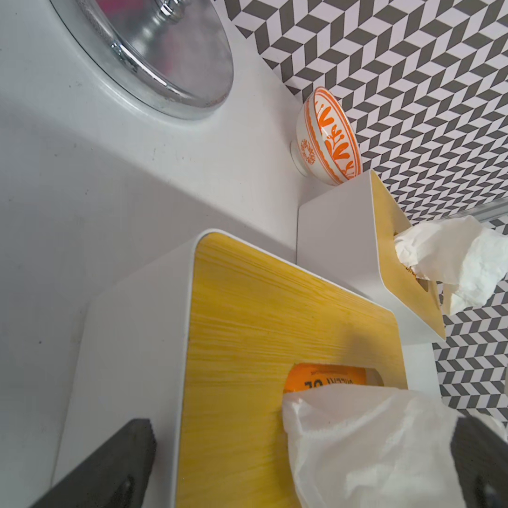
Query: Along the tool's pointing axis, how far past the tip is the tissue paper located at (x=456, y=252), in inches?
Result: 8.7in
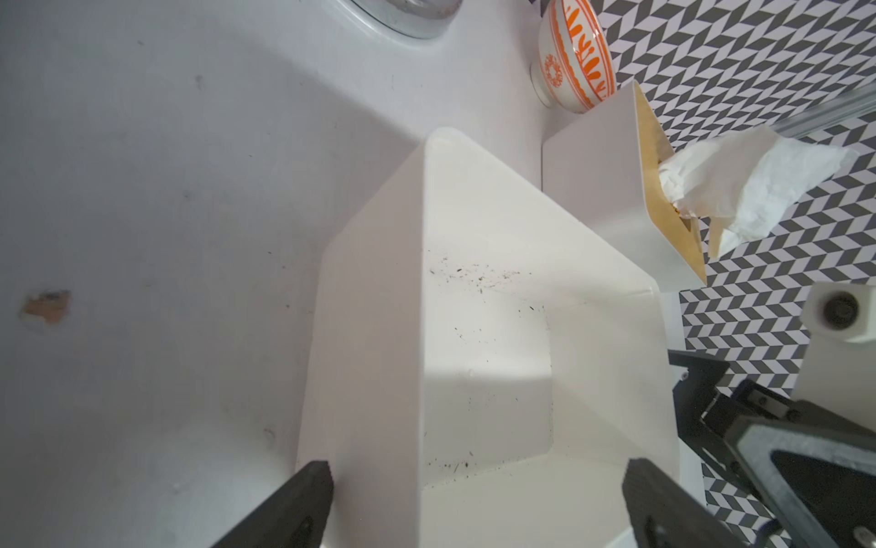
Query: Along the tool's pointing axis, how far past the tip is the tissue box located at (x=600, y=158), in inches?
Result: 9.2in
